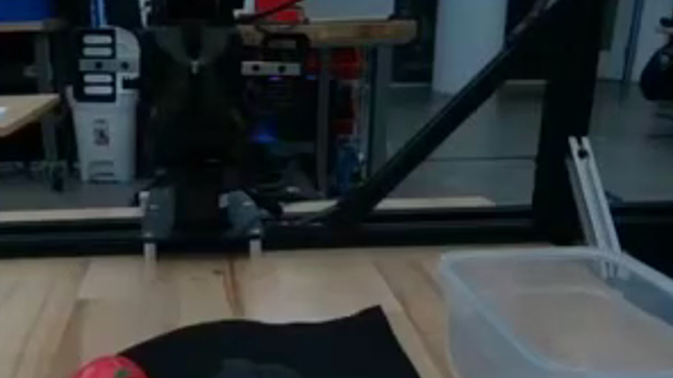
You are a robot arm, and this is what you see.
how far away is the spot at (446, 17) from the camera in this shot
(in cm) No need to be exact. The spot at (446, 17) sits about 516 cm away.
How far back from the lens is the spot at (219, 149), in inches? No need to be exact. The camera is 29 in from the spot at (219, 149).
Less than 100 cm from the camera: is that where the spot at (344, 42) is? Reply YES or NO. NO.
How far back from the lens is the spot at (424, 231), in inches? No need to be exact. Estimated at 32 in.
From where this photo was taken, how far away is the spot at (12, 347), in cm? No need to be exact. Looks like 52 cm.
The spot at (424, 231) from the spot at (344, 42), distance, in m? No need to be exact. 1.74 m
